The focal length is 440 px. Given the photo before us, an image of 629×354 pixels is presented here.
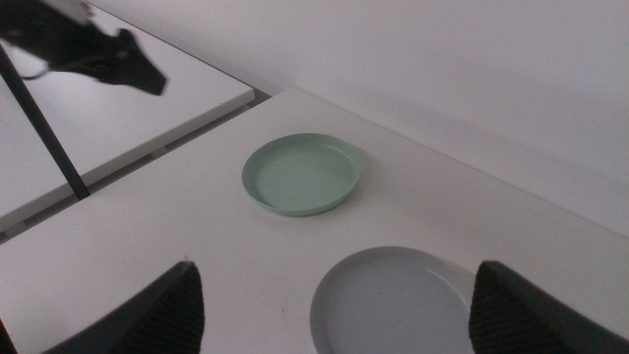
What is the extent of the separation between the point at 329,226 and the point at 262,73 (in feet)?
1.66

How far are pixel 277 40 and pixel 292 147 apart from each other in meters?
0.27

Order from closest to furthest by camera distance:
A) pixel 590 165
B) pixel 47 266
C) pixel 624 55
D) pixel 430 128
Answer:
1. pixel 624 55
2. pixel 590 165
3. pixel 47 266
4. pixel 430 128

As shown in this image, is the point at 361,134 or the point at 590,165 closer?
the point at 590,165

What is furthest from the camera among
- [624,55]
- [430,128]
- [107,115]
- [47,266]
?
[107,115]

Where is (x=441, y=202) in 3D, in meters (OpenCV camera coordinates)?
(0.179, 0.036, 0.628)

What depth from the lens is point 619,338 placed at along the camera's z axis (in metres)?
0.08

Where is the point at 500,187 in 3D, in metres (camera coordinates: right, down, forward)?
(0.267, 0.016, 0.641)

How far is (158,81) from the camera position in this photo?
439 mm

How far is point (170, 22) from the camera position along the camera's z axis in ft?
3.95

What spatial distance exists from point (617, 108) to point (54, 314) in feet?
2.27

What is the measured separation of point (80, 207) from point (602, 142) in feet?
2.32

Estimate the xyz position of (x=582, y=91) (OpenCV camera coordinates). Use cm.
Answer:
(30.3, -9.6, 50.7)

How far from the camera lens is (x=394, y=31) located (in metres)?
0.66

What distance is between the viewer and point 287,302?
52.6 cm

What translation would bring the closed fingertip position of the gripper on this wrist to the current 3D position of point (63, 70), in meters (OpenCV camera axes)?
(-0.219, -0.121, 0.259)

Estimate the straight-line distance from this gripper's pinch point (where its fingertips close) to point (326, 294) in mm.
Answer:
419

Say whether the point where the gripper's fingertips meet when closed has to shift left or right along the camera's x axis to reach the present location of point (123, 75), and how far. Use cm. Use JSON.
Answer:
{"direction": "left", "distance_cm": 18.1}

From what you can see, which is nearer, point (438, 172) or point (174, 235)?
point (174, 235)

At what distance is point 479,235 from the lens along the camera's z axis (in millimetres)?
580

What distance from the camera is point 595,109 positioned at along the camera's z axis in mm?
504

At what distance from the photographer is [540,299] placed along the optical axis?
0.09 metres

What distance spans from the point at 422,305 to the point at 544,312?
443 mm

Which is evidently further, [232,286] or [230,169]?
[230,169]

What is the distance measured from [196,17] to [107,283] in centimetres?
73.7

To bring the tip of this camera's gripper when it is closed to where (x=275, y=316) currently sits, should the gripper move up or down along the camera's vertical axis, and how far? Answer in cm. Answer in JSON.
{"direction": "down", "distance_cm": 13.0}

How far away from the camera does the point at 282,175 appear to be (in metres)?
0.68
